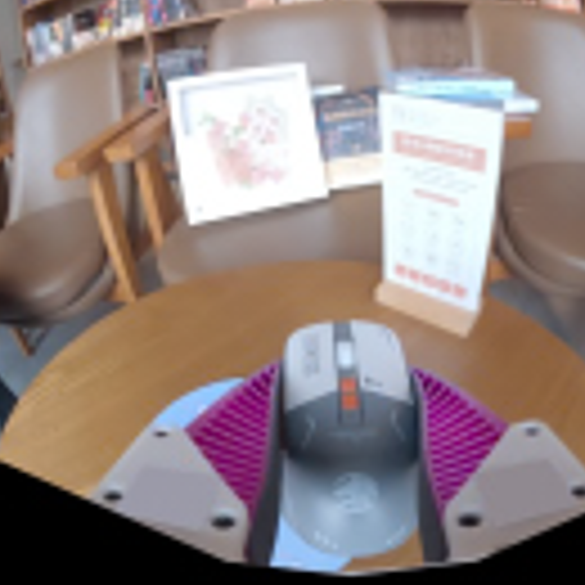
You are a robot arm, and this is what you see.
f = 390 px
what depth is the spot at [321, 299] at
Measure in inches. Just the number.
16.9

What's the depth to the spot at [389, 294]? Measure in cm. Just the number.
40.1

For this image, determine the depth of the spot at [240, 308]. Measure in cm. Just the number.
43.6

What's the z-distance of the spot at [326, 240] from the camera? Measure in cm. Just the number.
67.1

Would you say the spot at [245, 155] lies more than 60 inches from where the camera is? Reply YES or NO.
NO.

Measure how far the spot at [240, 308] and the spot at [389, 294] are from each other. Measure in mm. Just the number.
162

